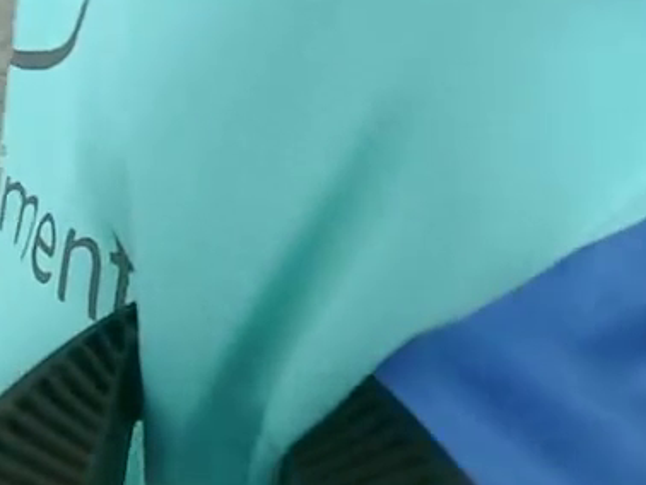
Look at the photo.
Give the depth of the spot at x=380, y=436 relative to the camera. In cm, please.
Around 10.1 centimetres
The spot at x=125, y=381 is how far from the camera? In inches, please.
Around 4.4 inches
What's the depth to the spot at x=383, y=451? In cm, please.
Around 9.8 centimetres
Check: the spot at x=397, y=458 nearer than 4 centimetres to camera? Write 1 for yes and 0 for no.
0
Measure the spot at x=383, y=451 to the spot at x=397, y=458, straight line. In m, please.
Around 0.002 metres
